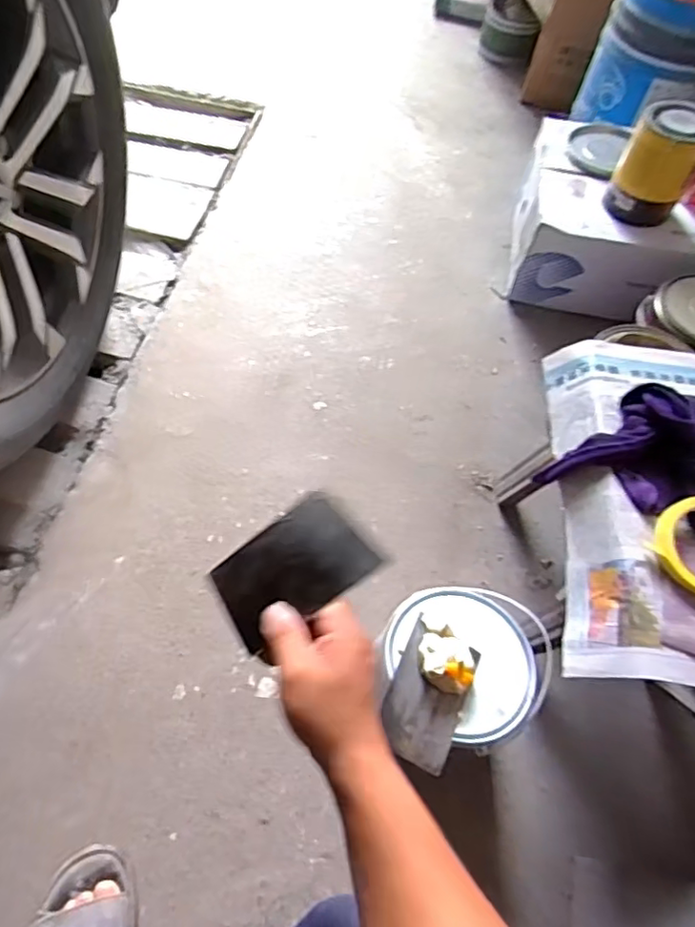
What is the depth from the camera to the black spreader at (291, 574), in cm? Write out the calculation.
Edge pixels: (235, 629), (357, 523)
True span across the line of sight ≈ 11.7 cm
Span in the image = √((357 - 235)² + (629 - 523)²) = 162 px
Focal length ≈ 600 px
Depth = focal length · true span / span in the image = 600 · 11.7 / 162 = 43.3 cm
